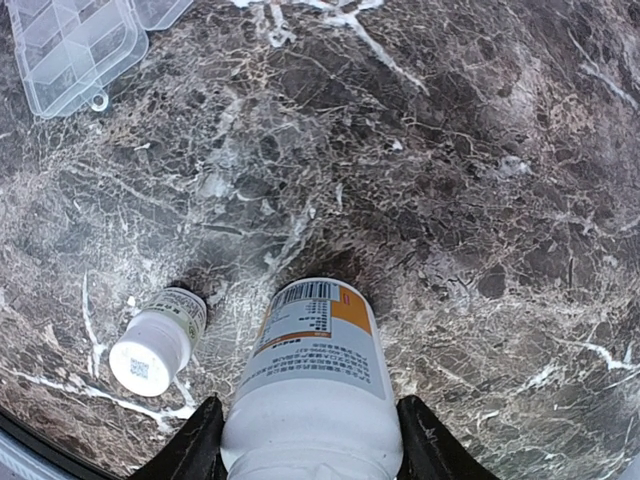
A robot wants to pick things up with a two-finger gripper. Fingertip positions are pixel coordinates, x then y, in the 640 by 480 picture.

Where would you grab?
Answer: [[127, 290], [213, 366]]

